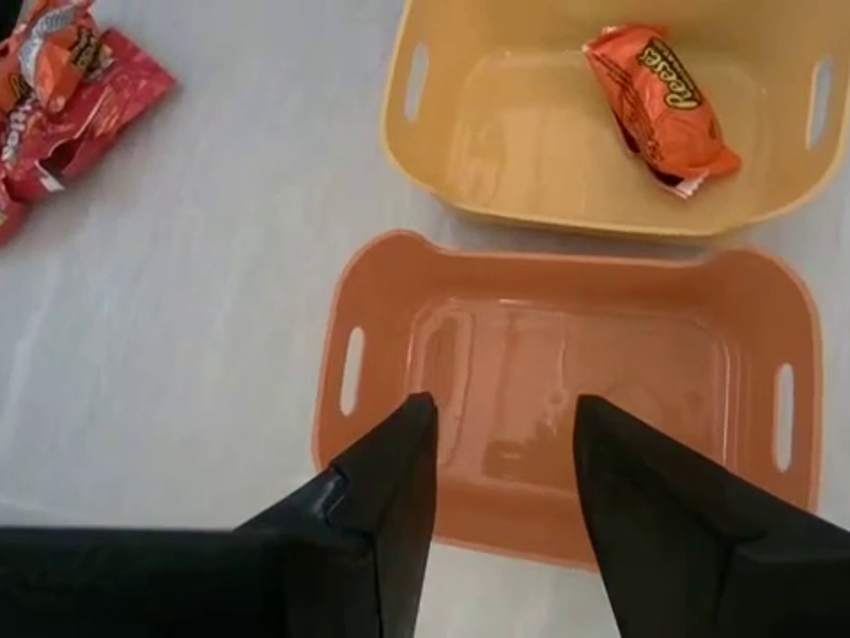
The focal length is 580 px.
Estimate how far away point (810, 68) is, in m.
0.20
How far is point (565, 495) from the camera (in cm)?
22.5
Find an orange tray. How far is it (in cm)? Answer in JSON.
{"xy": [562, 399], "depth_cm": 23.4}
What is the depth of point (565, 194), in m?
0.25
